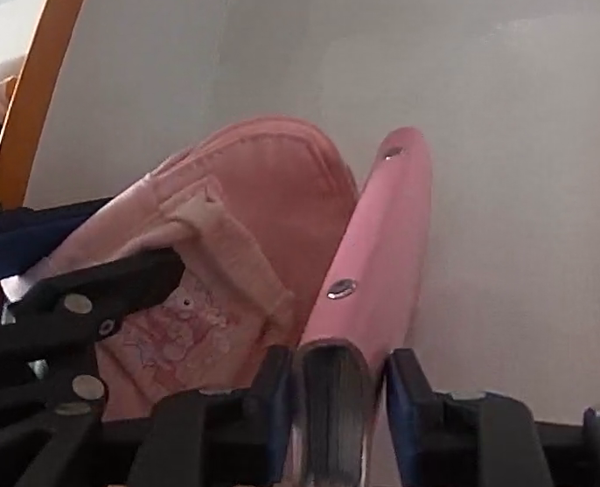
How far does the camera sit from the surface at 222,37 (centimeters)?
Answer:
about 32.4 cm
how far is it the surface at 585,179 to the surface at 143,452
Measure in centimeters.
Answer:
about 20.3 cm
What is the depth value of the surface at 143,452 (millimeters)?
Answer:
about 78 mm
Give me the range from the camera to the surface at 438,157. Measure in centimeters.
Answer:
about 25.6 cm
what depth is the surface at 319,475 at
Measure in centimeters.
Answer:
about 12.3 cm
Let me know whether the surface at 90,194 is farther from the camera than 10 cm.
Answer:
yes
